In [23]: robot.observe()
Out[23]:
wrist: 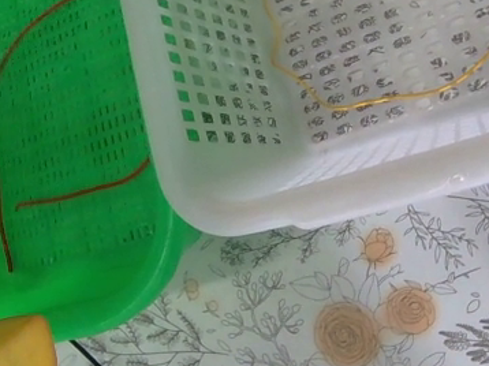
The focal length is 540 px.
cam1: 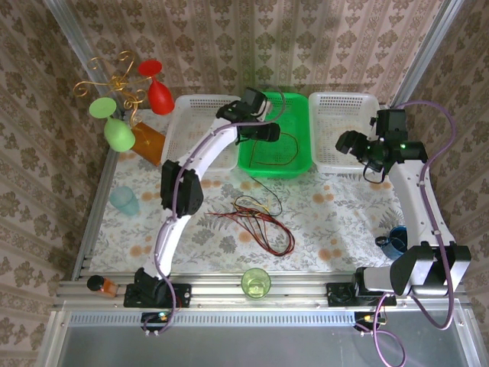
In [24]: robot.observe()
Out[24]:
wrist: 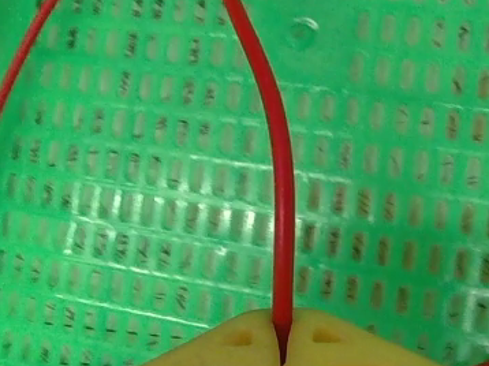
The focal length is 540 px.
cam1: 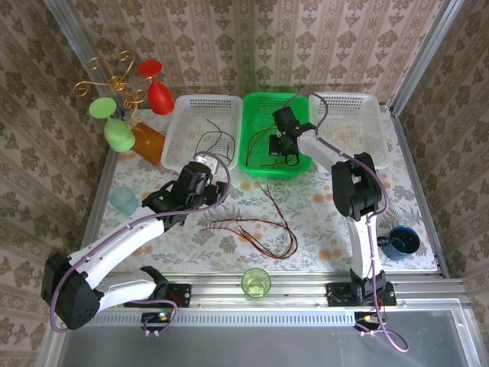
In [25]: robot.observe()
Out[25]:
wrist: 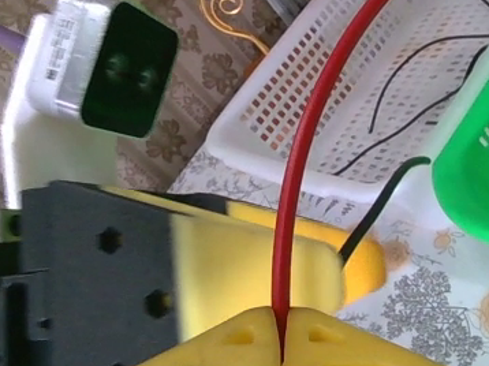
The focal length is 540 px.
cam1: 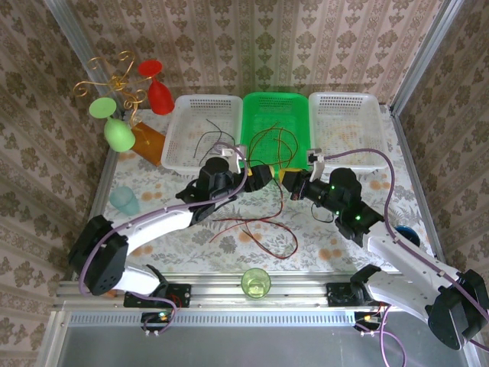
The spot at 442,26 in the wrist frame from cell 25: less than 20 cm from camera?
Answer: nope
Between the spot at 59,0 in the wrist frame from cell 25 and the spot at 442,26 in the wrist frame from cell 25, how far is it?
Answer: 48.6 cm
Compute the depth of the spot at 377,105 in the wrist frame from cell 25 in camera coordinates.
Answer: 51.3 cm
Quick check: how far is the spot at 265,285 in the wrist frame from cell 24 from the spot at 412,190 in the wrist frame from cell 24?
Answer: 4.8 cm
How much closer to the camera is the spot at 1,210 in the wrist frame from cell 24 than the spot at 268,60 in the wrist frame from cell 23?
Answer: 16.4 cm
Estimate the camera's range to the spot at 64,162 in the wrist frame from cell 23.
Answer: 41.5 cm
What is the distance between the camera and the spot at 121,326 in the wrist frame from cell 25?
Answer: 11.5 cm
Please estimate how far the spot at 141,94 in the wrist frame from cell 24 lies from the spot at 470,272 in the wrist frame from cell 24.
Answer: 10.3 cm
